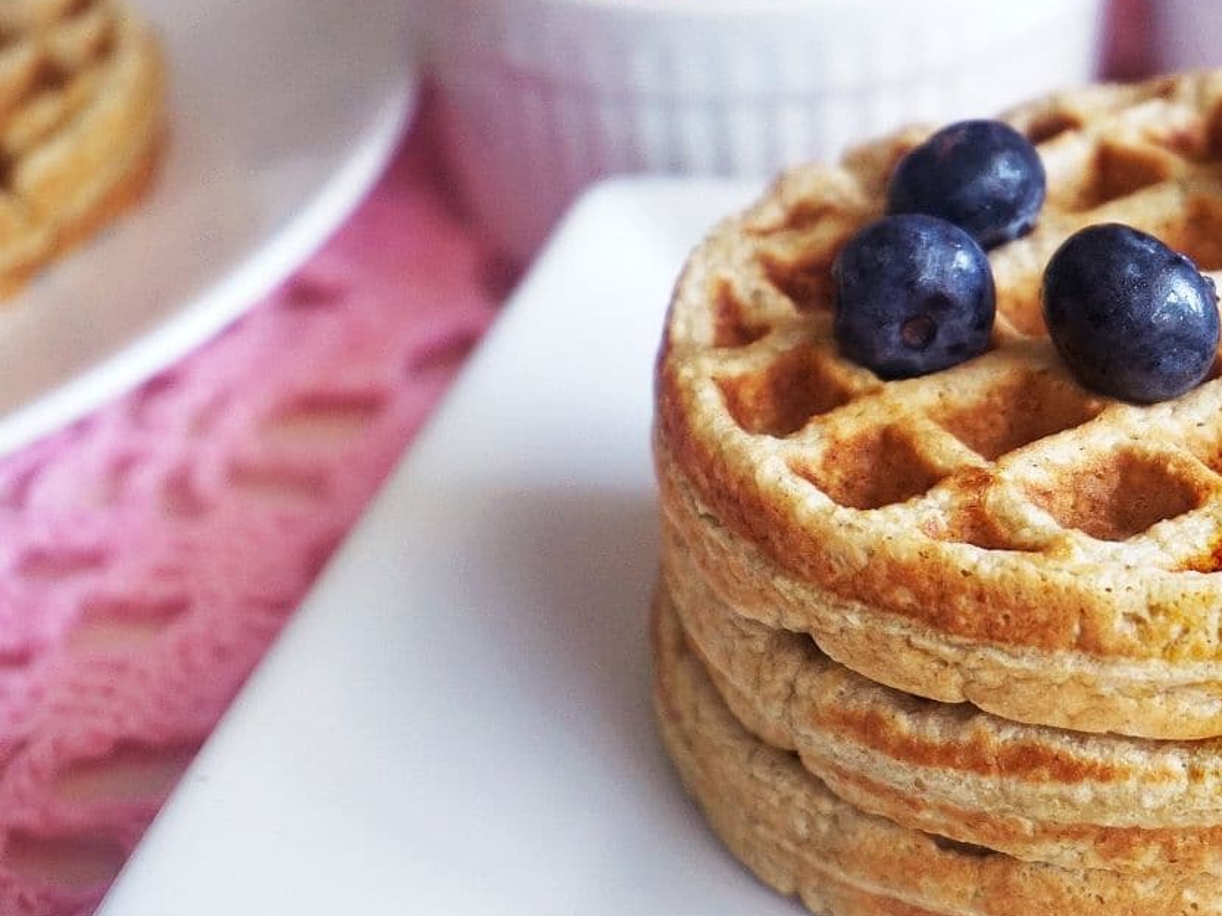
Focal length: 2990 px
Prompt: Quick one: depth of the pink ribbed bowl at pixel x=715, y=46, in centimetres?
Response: It's 36.6 cm away.

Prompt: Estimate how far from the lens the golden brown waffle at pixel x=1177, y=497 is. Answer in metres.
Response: Somewhere near 0.274 m.

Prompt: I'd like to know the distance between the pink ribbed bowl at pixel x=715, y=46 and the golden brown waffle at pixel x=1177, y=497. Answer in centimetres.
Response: That's roughly 11.5 cm.

